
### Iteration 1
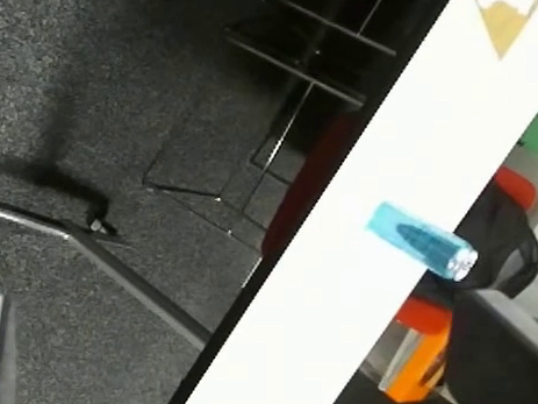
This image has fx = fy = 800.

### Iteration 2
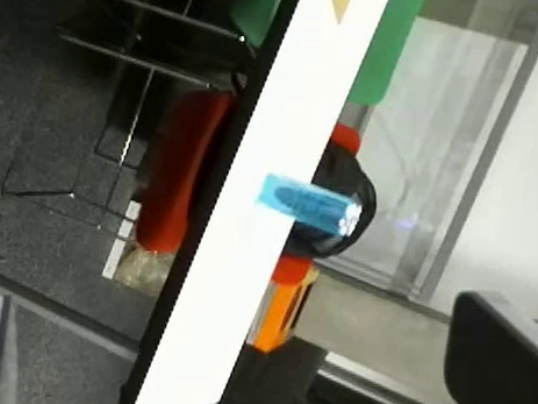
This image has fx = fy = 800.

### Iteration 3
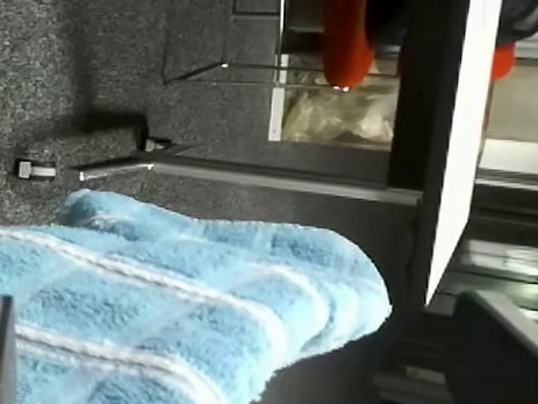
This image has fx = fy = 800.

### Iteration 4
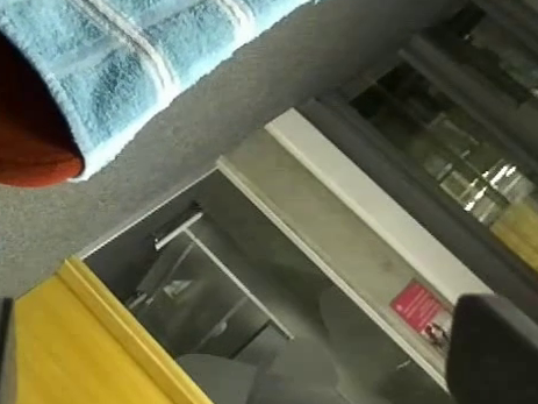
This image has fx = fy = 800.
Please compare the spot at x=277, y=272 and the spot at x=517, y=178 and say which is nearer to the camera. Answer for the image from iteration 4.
The spot at x=277, y=272
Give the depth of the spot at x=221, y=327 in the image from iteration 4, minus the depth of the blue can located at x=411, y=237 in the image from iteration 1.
3.56 m
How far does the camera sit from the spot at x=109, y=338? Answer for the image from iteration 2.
1.53 m
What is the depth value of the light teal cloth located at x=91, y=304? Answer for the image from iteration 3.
0.26 m
